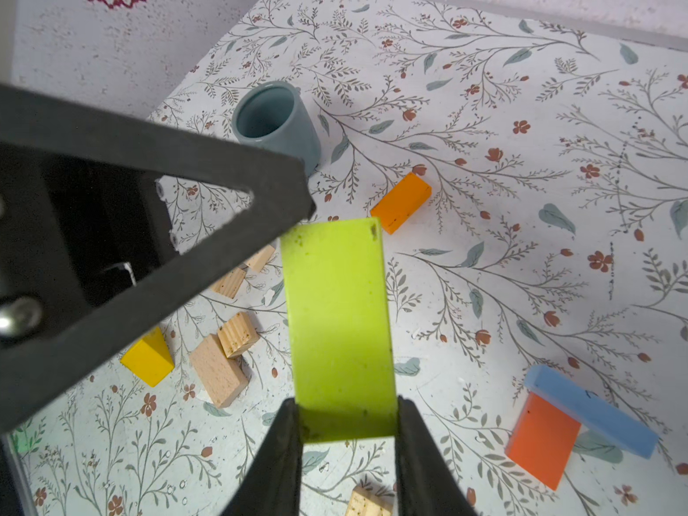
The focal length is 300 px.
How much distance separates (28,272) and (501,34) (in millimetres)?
454

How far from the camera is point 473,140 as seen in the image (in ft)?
0.990

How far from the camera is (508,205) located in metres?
0.268

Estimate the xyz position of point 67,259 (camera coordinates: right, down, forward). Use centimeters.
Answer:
(-6.7, 0.0, 7.3)

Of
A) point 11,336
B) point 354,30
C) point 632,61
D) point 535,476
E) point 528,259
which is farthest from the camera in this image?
point 354,30

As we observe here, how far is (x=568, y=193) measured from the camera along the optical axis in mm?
257

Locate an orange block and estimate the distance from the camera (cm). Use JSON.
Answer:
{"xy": [401, 202], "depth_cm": 28.4}

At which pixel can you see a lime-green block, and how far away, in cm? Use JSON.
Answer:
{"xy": [337, 329], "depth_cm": 8.5}

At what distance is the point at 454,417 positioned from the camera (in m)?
0.225

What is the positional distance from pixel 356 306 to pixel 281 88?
0.292 meters

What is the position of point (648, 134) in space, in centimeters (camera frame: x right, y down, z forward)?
(27.4, -10.4, 25.4)

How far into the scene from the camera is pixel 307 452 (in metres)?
0.246

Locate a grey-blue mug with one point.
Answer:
(278,124)

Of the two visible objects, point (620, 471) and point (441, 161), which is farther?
point (441, 161)

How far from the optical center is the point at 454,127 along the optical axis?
31.3 cm

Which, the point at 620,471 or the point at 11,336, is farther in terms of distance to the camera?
the point at 620,471

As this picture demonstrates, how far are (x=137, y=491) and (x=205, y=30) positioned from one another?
0.660m

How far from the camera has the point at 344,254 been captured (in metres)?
0.083

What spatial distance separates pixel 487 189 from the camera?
279mm

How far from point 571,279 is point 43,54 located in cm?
69.6

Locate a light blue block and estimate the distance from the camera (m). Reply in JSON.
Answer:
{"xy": [592, 412], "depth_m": 0.170}
